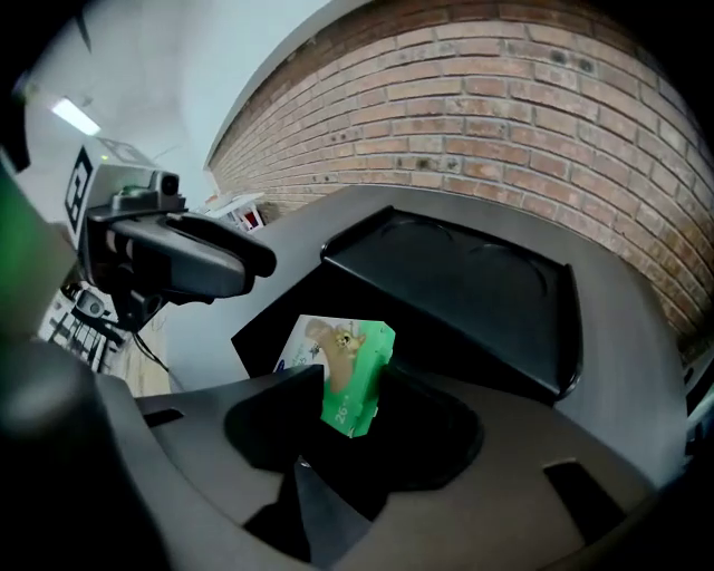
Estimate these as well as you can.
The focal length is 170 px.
Camera-to-pixel 484,228 range? Roughly is fine. Answer in a sentence.
Answer:
In this image, the depth of pixel 484,228 is roughly 12 in.
Estimate how far from the lens pixel 374,374 is. Roughly is fine. Answer in a sentence.
Answer:
Along the camera's viewing axis, pixel 374,374 is 4 in out.
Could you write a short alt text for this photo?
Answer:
A wide-angle view of a gripper's dark fingers at a small green and white package, with a black tray and a brick wall beyond.
How much distance separates the camera from the black container @ 468,290? Roughly is fine. Answer in a sentence.
Answer:
The distance between the lens and the black container @ 468,290 is 5 in.
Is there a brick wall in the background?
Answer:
Yes, a brick wall curves across the background.
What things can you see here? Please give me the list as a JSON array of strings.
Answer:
["green and white package", "black tray", "dark gripper fingers", "second gripper", "black and white square marker", "grey table surface", "brick wall", "ceiling light"]
From this vantage point, how far off is pixel 415,274? Roughly is fine. Answer in a sentence.
Answer:
Relative to the camera, pixel 415,274 sits at a depth of 6 in.
